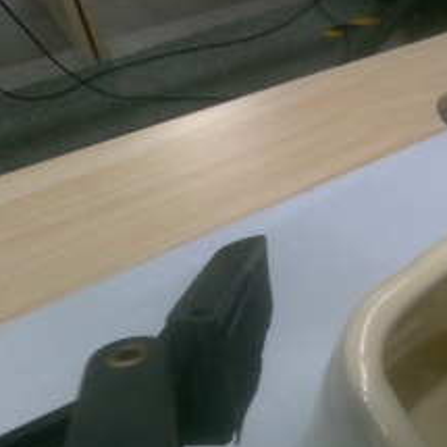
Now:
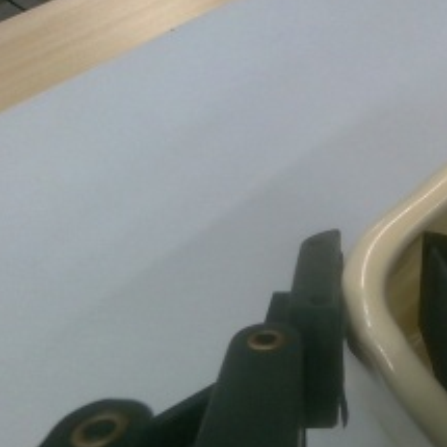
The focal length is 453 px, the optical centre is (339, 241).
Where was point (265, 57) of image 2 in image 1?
[418, 240]
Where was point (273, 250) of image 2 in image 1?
out of view
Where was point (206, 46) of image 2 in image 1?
[349, 218]
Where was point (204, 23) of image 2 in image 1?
[345, 187]
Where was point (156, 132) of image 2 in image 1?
[294, 332]
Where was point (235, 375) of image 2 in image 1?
on the gripper
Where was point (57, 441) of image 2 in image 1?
on the gripper
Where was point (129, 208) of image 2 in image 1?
out of view
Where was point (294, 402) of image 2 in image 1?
on the gripper
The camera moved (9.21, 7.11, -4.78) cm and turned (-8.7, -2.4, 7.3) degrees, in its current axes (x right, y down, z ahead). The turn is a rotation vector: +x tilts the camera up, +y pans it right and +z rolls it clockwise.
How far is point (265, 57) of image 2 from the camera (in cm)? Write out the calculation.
Same point in image 1: (418, 240)
Lens distortion: small
With the camera's turn undone = (418, 240) rotated by (8.7, 2.4, -7.3) degrees = (434, 159)
Parallax in x = 434 − 265 = 169 px
Pixels from centre = 434 − 339 = 95 px
Depth = (focal length × move right − pixels from centre × move ahead) / parallax = (453 × 9.21 − 95 × (-4.78)) / 169 = (4172.13 − (-454.1)) / 169 = 4626.23 / 169 = 27.4 cm
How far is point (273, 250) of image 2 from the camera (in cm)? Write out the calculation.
Same point in image 1: out of view, so can't triangulate
Depth by eye ≈ 22.0 cm
